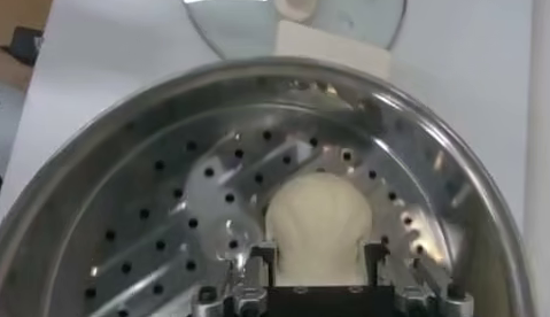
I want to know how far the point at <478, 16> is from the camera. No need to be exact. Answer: 48 cm from the camera.
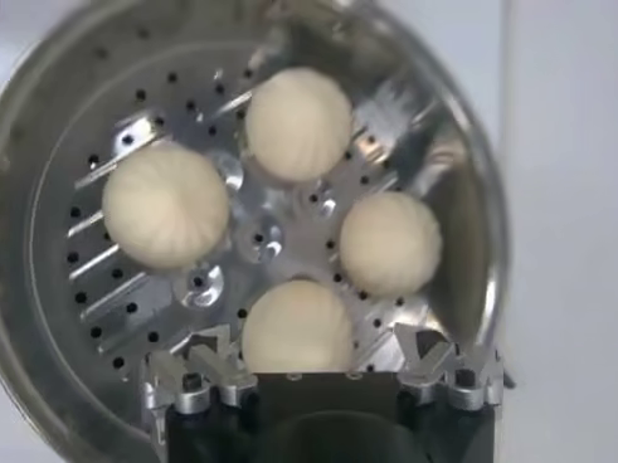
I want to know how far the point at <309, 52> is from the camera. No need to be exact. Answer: 30 cm from the camera.
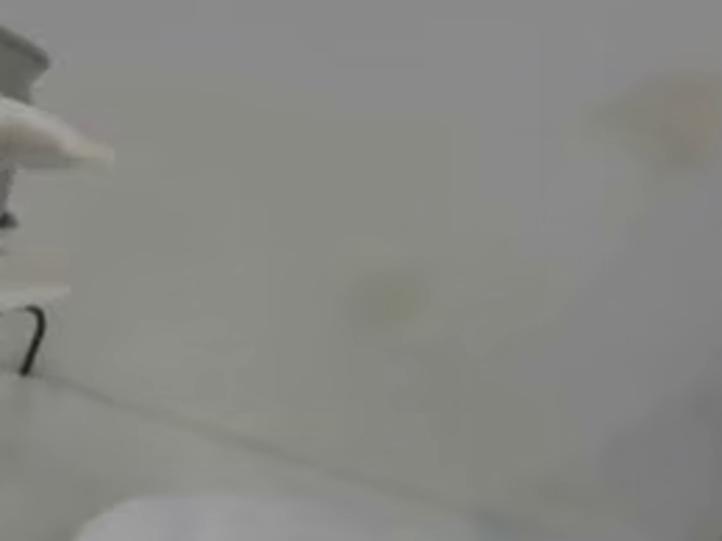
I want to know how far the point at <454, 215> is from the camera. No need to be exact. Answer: 70 cm from the camera.
